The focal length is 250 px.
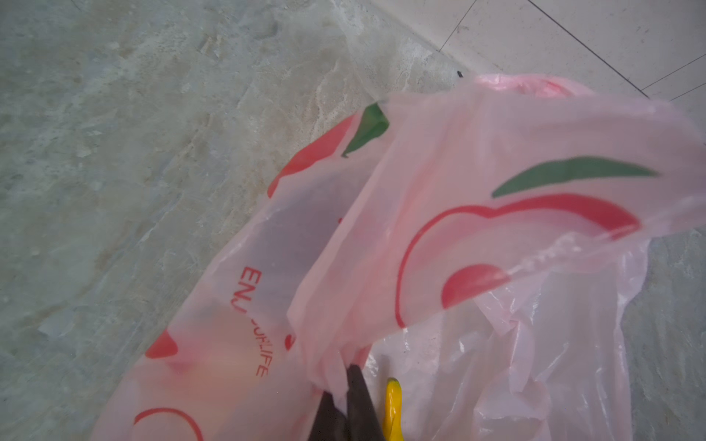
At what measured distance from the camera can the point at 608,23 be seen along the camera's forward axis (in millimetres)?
281

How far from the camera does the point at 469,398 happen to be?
21.0 centimetres

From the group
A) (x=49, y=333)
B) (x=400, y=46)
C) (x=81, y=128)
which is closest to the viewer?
(x=49, y=333)

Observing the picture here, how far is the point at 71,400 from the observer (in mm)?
148

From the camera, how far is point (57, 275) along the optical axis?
158mm

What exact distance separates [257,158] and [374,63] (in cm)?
17.1

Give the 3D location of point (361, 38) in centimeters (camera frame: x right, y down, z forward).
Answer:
(2.1, -20.2, 27.5)

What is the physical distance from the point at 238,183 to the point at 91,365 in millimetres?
143

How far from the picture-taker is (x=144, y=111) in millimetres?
192

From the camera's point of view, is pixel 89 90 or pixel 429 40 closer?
pixel 89 90

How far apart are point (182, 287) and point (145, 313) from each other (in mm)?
26

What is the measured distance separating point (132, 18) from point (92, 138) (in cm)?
10.5

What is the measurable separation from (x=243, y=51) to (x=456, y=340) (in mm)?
319

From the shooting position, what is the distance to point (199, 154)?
0.199 meters

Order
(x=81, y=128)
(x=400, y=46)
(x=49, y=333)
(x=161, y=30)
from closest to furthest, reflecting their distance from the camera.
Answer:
(x=49, y=333) → (x=81, y=128) → (x=161, y=30) → (x=400, y=46)

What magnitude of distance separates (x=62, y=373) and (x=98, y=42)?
22.3 cm

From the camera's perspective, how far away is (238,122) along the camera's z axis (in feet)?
0.699

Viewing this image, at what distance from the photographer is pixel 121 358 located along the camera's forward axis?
0.521 ft

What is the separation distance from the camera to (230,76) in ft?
0.719

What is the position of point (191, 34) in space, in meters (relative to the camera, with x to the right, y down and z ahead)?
(-0.131, -0.162, 0.216)

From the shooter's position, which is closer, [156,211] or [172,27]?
[156,211]

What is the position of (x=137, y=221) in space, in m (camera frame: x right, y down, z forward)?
(-0.146, -0.008, 0.177)

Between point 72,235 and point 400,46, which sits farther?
point 400,46
